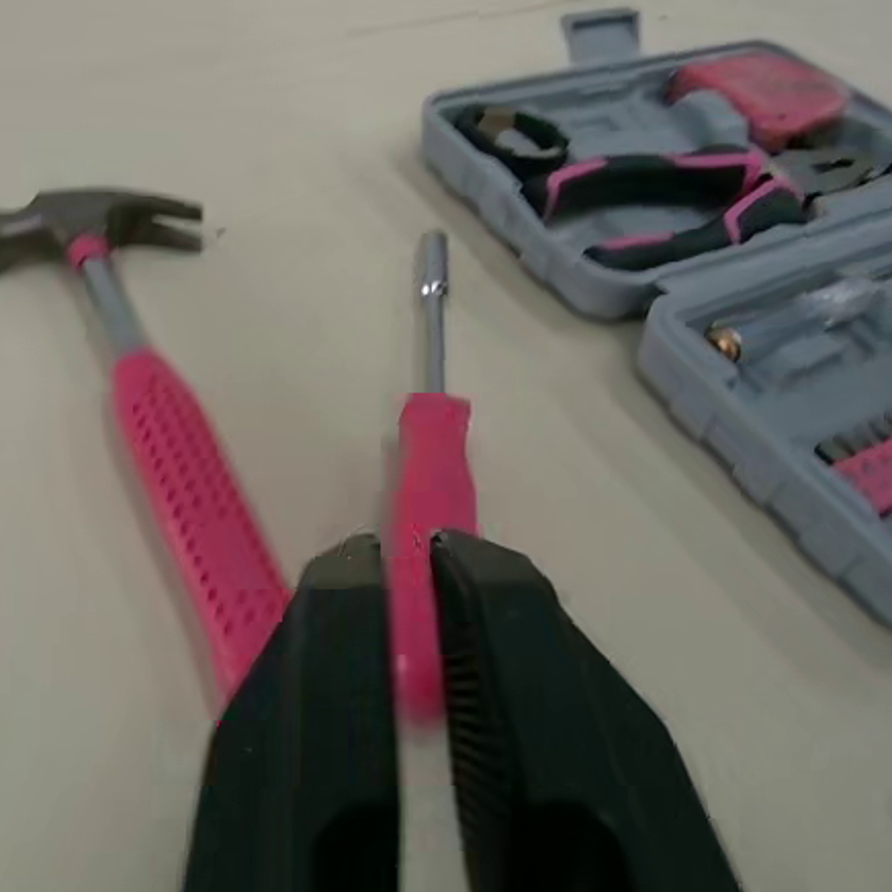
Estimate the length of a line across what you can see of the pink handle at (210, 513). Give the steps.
Physical span ≈ 1.9 cm
Opposite edges: (165, 531), (245, 500)
Span in pixels = √((245 − 165)² + (531 − 500)²) = 86 px
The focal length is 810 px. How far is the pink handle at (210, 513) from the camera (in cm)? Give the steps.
Distance = focal length × physical span / span in pixels = 810 × 1.9 / 86 = 17.9 cm
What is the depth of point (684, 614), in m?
0.183
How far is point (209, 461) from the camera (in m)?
0.187
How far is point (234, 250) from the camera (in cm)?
25.0
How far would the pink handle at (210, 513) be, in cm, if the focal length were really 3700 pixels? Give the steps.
Distance = focal length × physical span / span in pixels = 3700 × 1.9 / 86 = 81.7 cm
